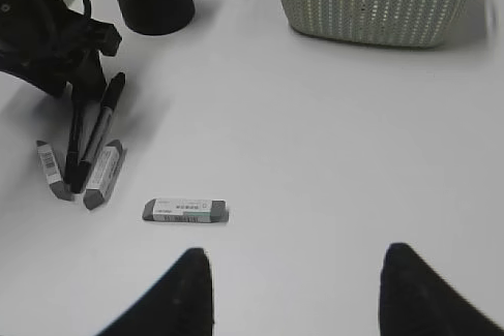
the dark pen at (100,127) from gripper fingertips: 360 mm
